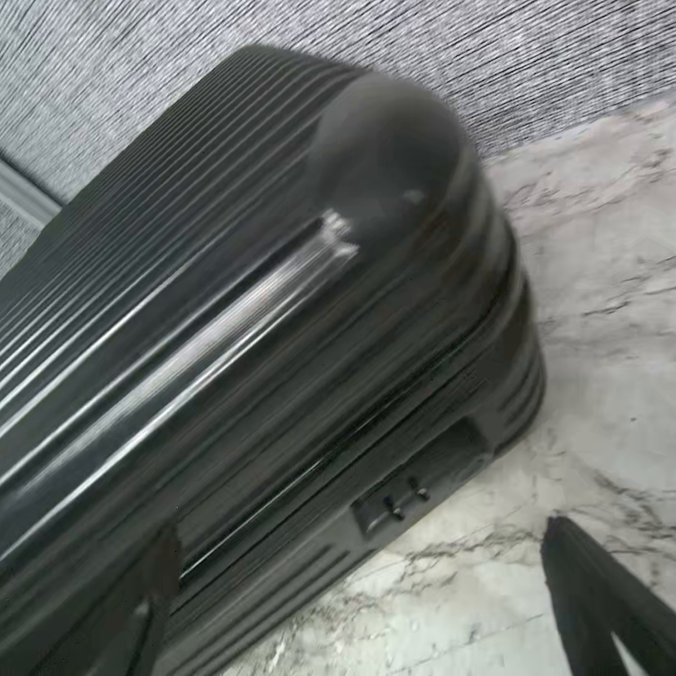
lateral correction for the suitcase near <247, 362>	left
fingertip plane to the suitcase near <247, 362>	5 cm
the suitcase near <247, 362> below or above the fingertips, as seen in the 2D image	above
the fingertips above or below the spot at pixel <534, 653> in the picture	above
